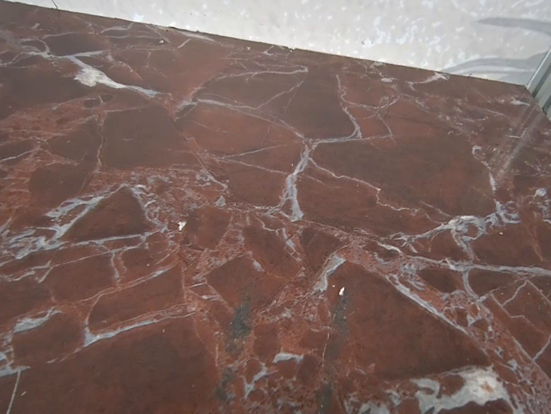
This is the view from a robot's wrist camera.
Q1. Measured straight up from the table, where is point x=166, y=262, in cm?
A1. 0.0 centimeters

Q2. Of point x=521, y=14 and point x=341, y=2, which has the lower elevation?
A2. point x=341, y=2

